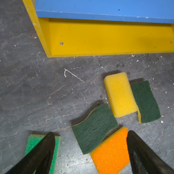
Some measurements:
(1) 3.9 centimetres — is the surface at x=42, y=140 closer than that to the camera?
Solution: Nope.
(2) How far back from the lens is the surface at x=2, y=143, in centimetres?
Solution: 23.5 centimetres.
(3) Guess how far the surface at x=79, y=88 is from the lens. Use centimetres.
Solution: 28.6 centimetres.
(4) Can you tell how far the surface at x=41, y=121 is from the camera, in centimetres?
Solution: 25.5 centimetres.
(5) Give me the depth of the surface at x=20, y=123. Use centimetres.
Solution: 24.8 centimetres.
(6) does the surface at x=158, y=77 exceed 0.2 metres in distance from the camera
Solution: Yep.
